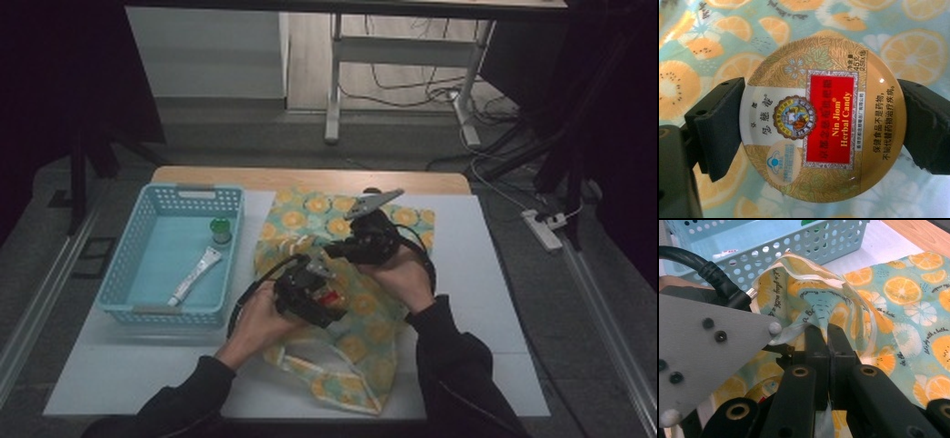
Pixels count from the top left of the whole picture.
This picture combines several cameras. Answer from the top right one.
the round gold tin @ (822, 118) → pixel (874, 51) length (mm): 114
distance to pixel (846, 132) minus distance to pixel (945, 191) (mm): -53
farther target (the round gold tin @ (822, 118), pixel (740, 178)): pixel (740, 178)
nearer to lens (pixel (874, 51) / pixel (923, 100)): pixel (923, 100)
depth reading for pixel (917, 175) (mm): 127
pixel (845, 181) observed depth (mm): 72
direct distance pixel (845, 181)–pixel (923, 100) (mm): 41
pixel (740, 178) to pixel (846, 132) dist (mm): 85
